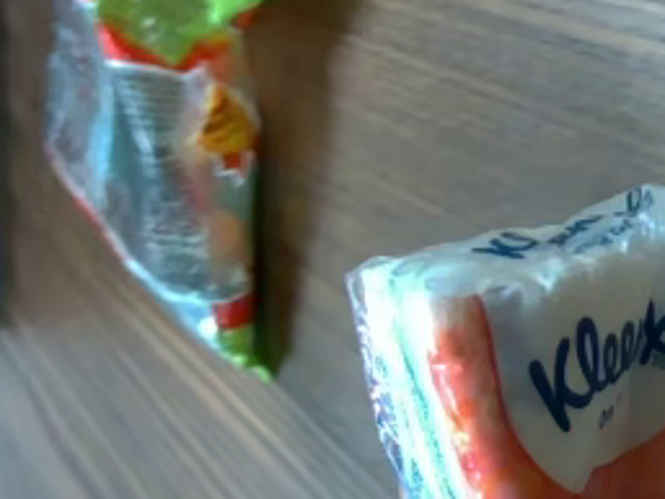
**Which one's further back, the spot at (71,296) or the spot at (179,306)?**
the spot at (71,296)

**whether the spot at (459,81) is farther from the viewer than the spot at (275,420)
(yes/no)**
no

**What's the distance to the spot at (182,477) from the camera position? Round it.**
~31 centimeters

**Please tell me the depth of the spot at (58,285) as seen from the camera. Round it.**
~39 centimeters

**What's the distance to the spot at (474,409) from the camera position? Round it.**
~8 centimeters

